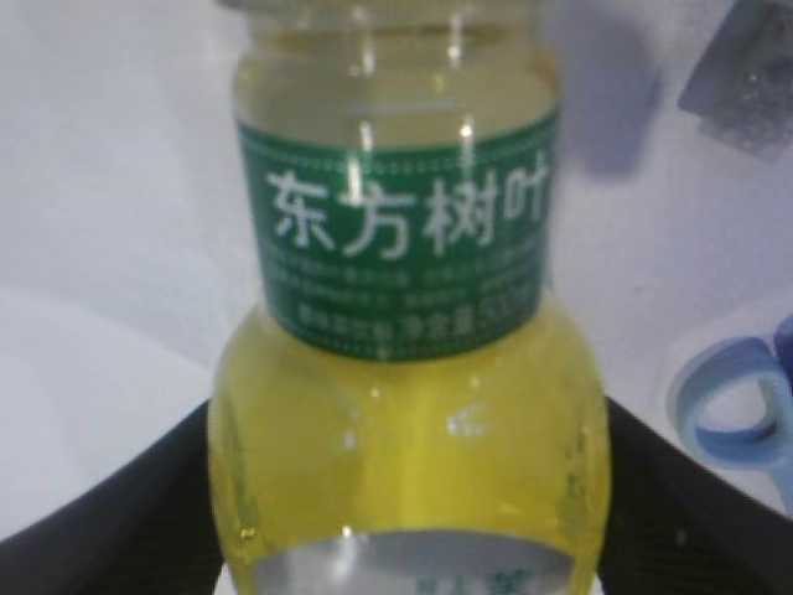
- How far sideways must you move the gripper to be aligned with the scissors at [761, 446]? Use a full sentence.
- The lateral move that lines the hand up with the scissors at [761, 446] is 8.9 cm right.
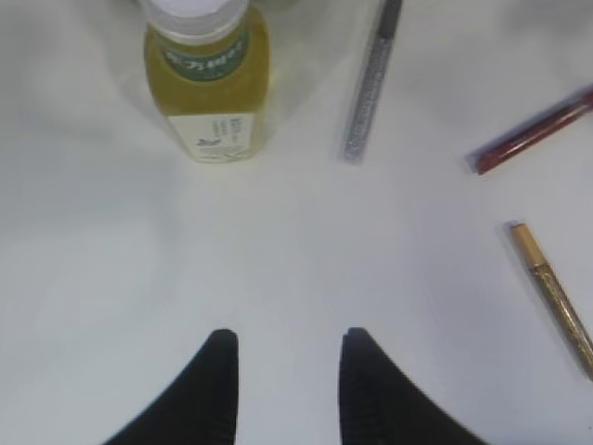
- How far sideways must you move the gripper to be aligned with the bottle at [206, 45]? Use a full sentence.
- The lateral move that lines the hand up with the bottle at [206, 45] is 3.1 cm left.
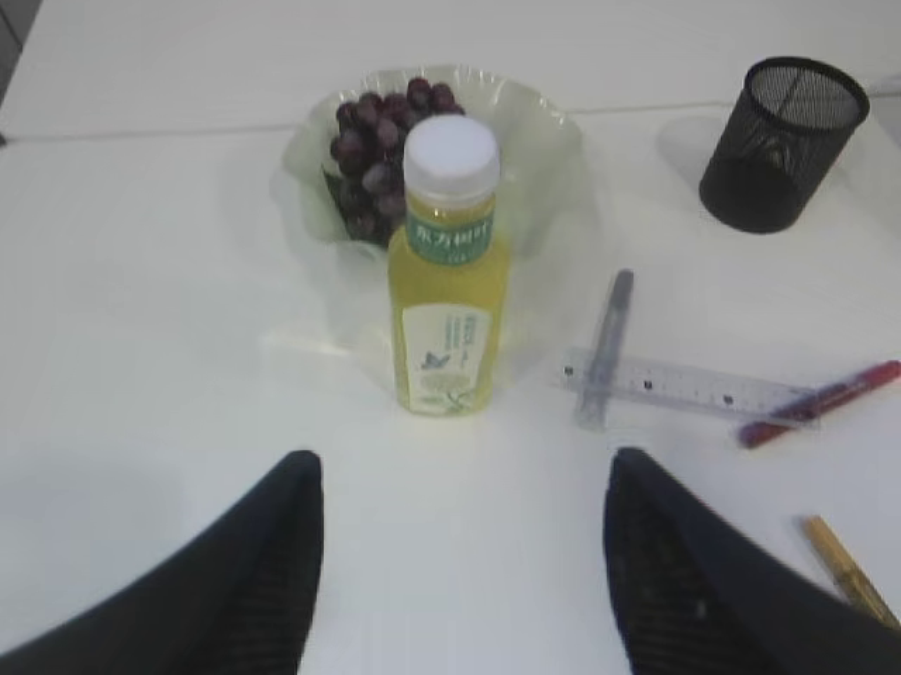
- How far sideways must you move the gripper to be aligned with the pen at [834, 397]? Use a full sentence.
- The lateral move that lines the hand up with the pen at [834, 397] is 23.9 cm right.
